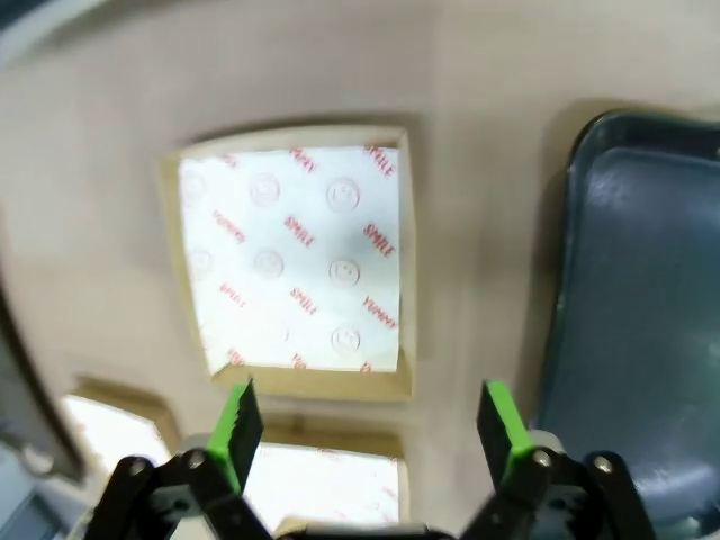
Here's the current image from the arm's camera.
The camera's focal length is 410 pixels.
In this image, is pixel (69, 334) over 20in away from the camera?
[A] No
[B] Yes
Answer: [A]
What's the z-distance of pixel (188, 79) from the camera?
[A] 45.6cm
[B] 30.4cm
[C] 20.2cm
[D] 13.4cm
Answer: [C]
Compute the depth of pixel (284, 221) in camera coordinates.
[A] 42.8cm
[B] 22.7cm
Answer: [B]
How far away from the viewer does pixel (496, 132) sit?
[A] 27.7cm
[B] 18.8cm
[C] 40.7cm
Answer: [B]
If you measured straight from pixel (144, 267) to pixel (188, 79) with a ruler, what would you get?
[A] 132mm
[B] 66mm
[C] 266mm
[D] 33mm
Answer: [A]
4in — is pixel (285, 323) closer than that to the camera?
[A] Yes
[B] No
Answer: [B]
